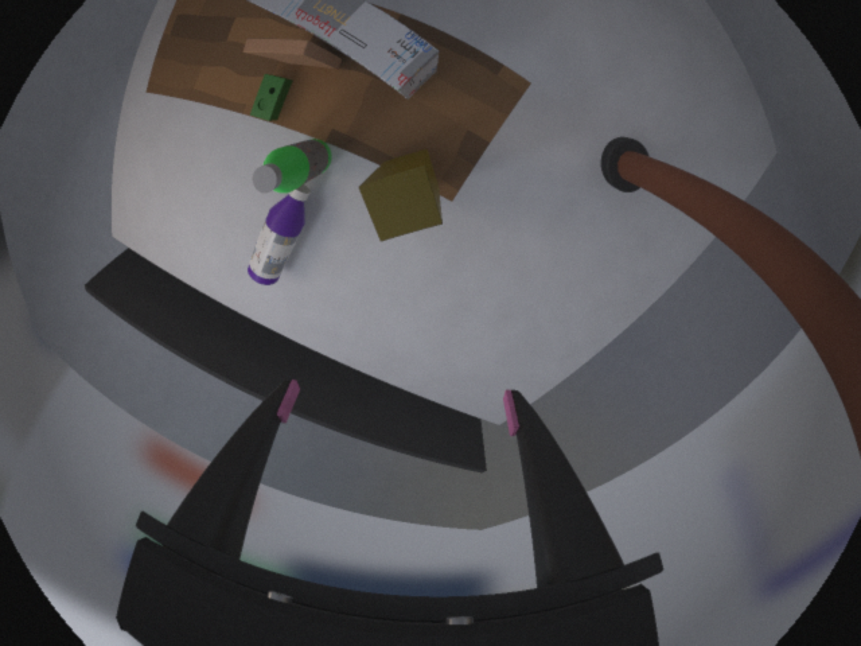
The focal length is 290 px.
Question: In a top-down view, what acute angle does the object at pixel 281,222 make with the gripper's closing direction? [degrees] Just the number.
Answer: 54

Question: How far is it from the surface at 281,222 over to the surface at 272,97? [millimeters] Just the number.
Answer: 184

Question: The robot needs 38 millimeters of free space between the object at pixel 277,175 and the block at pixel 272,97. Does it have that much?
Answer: yes

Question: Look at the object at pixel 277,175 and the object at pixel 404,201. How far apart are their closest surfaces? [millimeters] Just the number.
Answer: 77

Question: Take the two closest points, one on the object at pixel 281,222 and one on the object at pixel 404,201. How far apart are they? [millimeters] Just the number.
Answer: 110

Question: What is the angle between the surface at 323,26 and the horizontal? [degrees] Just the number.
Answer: 0

